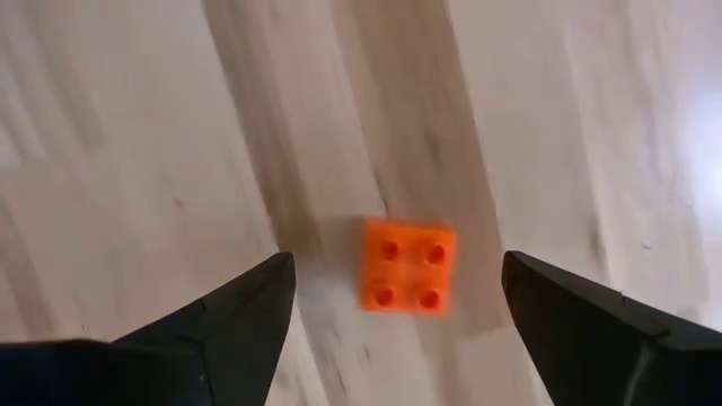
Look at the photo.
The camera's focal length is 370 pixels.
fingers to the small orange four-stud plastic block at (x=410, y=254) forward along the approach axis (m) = 0.019
